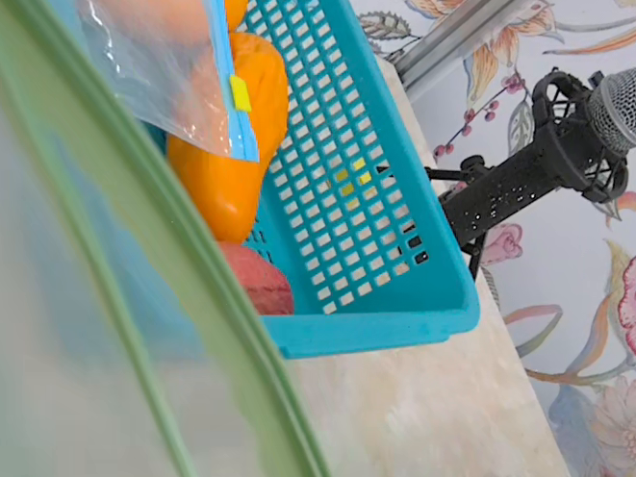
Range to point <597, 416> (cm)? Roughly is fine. about 74 centimeters
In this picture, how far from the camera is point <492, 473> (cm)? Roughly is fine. about 54 centimeters
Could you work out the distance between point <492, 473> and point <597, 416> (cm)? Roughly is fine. about 26 centimeters
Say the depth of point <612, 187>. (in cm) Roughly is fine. about 51 centimeters
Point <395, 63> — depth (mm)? about 920 millimeters
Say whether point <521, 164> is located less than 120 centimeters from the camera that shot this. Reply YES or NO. YES
